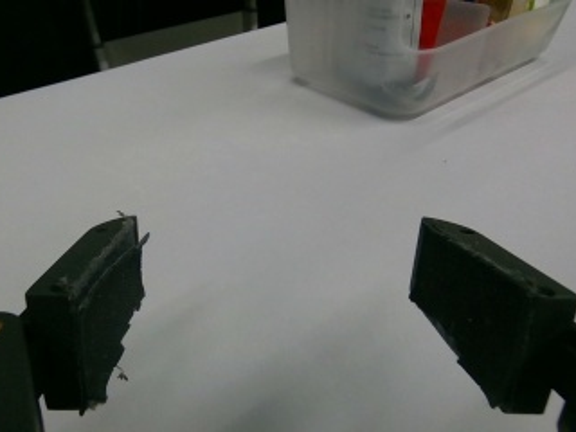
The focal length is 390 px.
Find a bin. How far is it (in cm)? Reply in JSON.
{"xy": [366, 76], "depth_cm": 27.7}
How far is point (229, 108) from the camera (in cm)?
31.5
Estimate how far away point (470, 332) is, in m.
0.08
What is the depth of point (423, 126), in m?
0.27
